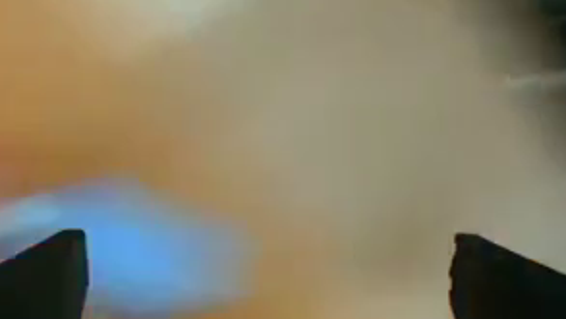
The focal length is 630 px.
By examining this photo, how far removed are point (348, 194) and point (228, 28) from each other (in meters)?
0.103

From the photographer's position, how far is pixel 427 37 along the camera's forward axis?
16.85 inches

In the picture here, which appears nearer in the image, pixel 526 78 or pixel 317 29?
pixel 317 29

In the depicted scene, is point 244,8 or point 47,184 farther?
point 244,8

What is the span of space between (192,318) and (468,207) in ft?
0.695

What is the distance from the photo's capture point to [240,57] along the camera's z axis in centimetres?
30.6

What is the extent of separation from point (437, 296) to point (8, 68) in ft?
0.803

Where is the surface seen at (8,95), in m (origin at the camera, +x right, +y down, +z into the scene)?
(-0.099, -0.023, 0.215)

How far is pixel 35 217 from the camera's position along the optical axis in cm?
21.1

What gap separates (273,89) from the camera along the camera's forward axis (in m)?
0.313

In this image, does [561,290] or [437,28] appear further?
[437,28]

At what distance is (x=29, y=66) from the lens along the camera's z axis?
226 millimetres

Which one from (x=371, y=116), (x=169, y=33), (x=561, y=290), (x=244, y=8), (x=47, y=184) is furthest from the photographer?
(x=371, y=116)

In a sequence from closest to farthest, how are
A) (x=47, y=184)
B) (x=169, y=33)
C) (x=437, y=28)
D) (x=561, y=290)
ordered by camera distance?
(x=561, y=290) < (x=47, y=184) < (x=169, y=33) < (x=437, y=28)

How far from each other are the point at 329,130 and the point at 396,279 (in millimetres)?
83

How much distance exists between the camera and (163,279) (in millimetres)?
229

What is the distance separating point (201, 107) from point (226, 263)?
7.0cm

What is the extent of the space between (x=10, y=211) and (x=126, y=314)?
0.055 meters

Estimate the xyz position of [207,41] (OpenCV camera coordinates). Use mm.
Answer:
(-36, -56, 294)

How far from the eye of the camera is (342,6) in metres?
0.376

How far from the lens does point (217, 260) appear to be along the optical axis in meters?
0.257

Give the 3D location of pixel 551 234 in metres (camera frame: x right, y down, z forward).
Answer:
(0.179, 0.051, 0.446)

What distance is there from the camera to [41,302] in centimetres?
8.2
